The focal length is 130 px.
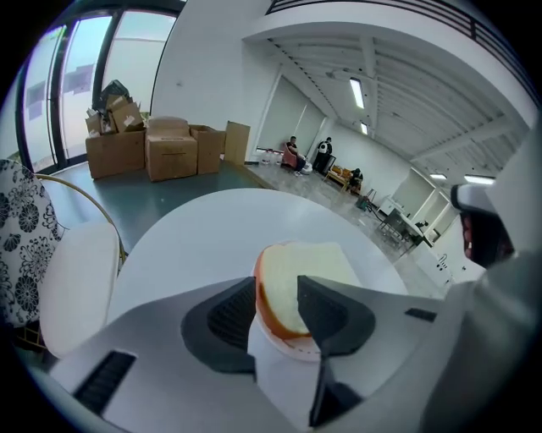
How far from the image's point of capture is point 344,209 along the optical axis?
10.836ft

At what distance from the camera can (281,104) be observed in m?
2.763

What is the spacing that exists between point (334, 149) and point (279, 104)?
3544 mm

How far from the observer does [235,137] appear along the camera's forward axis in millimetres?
2464

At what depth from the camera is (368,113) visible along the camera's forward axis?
8.645ft

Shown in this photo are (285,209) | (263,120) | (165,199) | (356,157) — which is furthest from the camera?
(356,157)

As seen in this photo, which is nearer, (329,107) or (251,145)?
(251,145)

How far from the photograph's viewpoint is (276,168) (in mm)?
3750

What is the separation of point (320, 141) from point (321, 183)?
2.217 metres

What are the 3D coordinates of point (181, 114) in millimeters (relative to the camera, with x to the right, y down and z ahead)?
(-1516, -1700, 1521)

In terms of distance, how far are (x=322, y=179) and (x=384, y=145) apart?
313.3 centimetres

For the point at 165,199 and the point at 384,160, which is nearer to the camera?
the point at 165,199

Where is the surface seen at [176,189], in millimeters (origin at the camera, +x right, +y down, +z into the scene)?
(-1026, -291, 1164)

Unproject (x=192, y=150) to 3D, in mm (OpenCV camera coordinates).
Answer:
(-926, -758, 1247)

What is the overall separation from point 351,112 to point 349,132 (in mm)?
1401

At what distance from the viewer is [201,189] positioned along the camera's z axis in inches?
51.49

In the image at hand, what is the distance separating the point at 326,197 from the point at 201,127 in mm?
3355

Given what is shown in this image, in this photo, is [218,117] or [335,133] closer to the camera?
[218,117]

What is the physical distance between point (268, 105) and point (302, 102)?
59.36 inches

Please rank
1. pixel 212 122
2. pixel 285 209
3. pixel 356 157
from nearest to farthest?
pixel 285 209, pixel 212 122, pixel 356 157

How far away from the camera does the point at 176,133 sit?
3.805 ft

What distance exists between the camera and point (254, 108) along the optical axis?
234.4 cm

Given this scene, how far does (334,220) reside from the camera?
13.25 inches
